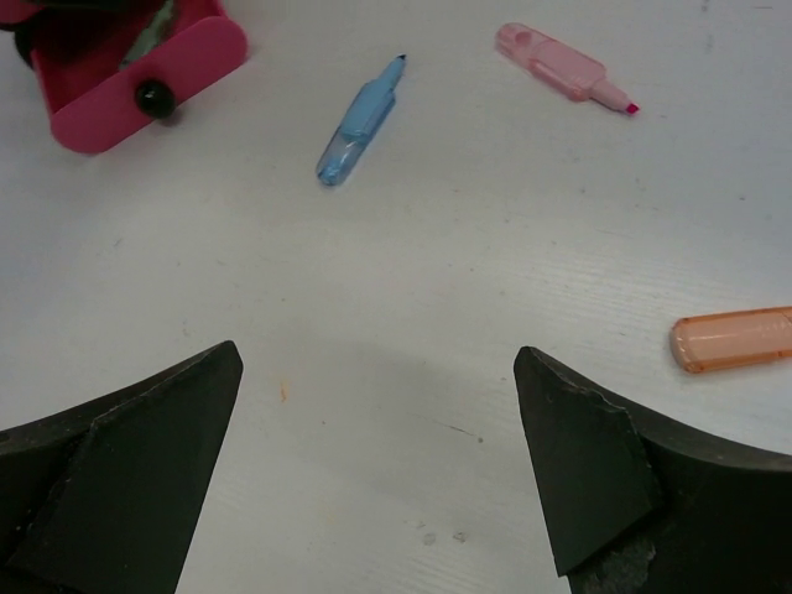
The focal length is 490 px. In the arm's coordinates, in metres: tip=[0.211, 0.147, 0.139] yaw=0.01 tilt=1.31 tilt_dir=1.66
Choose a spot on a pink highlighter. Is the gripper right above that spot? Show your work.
Pink highlighter: pixel (576, 74)
Going straight down, the gripper lands at: (450, 424)
Gap right in the image ≈ 0.092 m
Gap up in the image ≈ 0.213 m
Image right, in the arm's axes = (cos(yaw), sin(yaw)) = (cos(0.01), sin(0.01)) = (1.000, 0.010)
Image up, in the arm's axes = (-sin(yaw), cos(yaw)) = (-0.010, 1.000)
Move = gap right * image right + gap up * image up = 0.092 * (1.000, 0.010) + 0.213 * (-0.010, 1.000) = (0.090, 0.214) m
Target = tip + move = (0.211, 0.147) + (0.090, 0.214) = (0.301, 0.361) m
Distance to move = sqrt(0.090^2 + 0.214^2) = 0.232 m
Lined up (within 0.02 m)? 0.232 >= 0.02, so no
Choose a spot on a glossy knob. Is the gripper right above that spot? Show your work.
Glossy knob: pixel (155, 99)
Going straight down, the gripper lands at: (450, 424)
Gap right in the image ≈ -0.220 m
Gap up in the image ≈ 0.256 m
Image right, in the arm's axes = (cos(yaw), sin(yaw)) = (cos(0.01), sin(0.01)) = (1.000, 0.010)
Image up, in the arm's axes = (-sin(yaw), cos(yaw)) = (-0.010, 1.000)
Move = gap right * image right + gap up * image up = -0.220 * (1.000, 0.010) + 0.256 * (-0.010, 1.000) = (-0.223, 0.254) m
Target = tip + move = (0.211, 0.147) + (-0.223, 0.254) = (-0.012, 0.401) m
Distance to move = sqrt((-0.223)^2 + 0.254^2) = 0.338 m
Lined up (within 0.02 m)? 0.338 >= 0.02, so no
